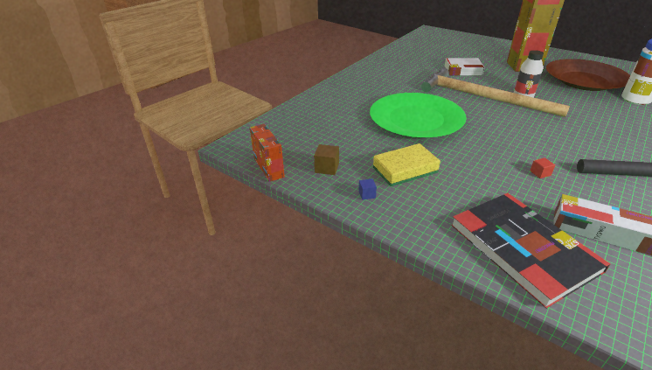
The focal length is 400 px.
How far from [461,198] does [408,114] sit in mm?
295

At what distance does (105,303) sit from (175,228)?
0.409m

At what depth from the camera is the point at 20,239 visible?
1.726 metres

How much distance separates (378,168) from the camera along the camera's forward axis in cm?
73.1

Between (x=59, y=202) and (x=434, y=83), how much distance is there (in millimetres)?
1837

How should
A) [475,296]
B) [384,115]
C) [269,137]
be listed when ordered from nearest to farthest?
1. [475,296]
2. [269,137]
3. [384,115]

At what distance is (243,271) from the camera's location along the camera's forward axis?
5.134 feet

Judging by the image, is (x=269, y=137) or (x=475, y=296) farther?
(x=269, y=137)

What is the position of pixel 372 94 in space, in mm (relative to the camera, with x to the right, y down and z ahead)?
(118, -229, 1000)

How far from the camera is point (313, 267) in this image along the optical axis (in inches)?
62.05

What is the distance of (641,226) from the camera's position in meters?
0.565

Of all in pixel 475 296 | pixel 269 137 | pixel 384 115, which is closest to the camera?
pixel 475 296

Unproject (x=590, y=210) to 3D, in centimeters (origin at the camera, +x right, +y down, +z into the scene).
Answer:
(39.1, 3.7, 59.4)

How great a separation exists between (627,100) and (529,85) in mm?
229

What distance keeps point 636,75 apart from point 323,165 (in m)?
0.755

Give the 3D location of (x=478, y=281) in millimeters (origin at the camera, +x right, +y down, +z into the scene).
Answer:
(205, 129, 541)

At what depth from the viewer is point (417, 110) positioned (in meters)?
0.918

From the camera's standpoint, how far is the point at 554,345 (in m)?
1.303

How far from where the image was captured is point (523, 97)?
0.916 metres

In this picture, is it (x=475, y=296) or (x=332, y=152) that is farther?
(x=332, y=152)

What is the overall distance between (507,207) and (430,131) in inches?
10.27

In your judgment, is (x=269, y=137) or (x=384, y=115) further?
(x=384, y=115)

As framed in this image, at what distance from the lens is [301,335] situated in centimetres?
134.6
